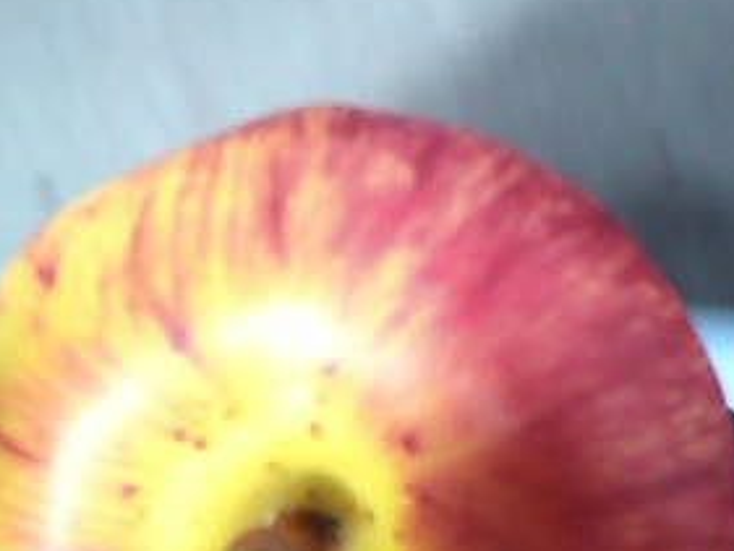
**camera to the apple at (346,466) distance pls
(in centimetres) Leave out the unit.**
8.5

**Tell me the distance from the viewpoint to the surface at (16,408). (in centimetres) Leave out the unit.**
8.9

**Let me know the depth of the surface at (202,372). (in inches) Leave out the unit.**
3.4

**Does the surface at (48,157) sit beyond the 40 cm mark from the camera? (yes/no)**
no

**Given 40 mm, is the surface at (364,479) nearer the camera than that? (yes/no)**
no

